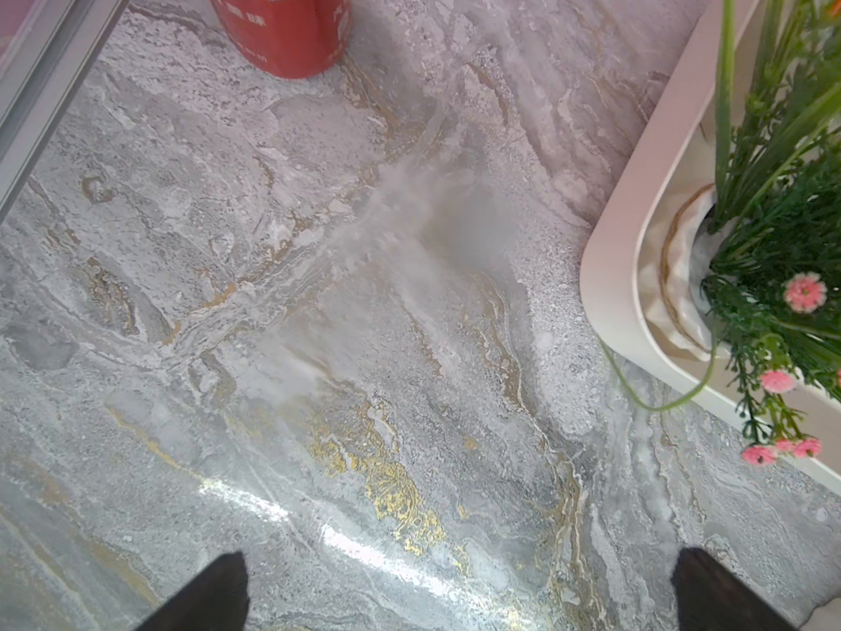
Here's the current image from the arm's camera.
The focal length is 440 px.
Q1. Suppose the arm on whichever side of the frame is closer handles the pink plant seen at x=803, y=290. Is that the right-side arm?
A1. Yes.

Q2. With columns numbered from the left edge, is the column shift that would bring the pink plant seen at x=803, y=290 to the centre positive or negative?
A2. Negative.

